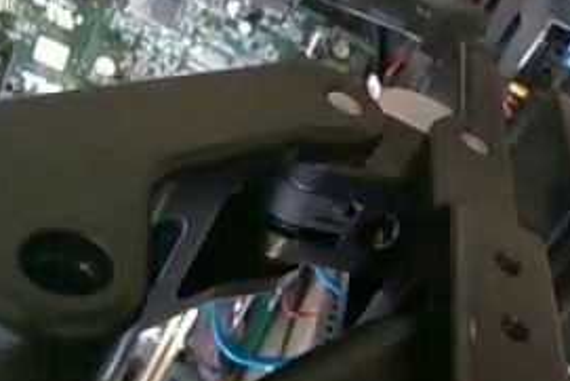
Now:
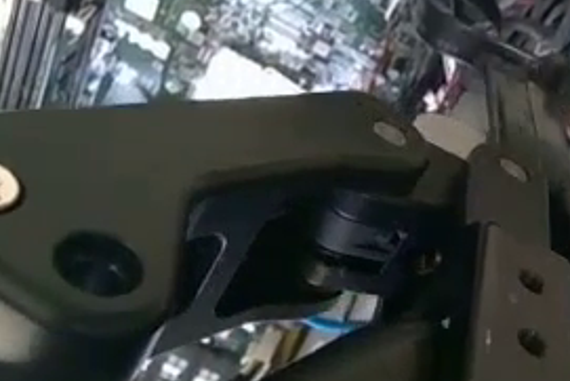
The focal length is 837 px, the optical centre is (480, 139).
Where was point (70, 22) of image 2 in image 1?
out of view
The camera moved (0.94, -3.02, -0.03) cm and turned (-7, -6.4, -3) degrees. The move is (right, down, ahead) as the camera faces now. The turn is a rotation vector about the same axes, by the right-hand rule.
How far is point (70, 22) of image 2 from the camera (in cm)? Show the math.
Same point in image 1: out of view, so can't triangulate
Estimated depth ≈ 35.8 cm
